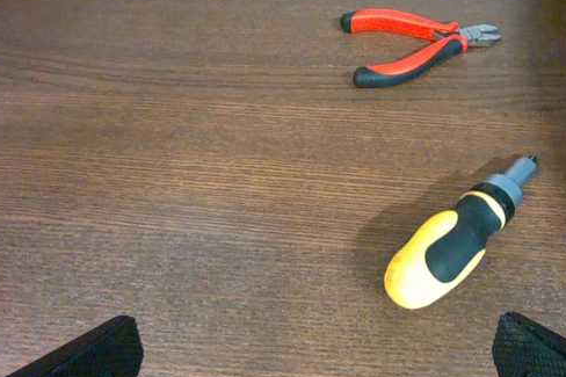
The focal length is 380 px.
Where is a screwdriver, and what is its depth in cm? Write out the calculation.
Pixel: (456, 233)
Opposite edges: (444, 211), (485, 252)
Size in the image = √((485 − 444)² + (252 − 211)²) = 58 px
Real size ≈ 2.6 cm
Distance from the camera = focal length × real size ÷ size in the image = 380 × 2.6 ÷ 58 = 17.0 cm
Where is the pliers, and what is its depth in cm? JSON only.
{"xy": [418, 65], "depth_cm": 24.3}
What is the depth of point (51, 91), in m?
0.259
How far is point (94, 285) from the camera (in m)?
0.192
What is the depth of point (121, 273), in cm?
19.5
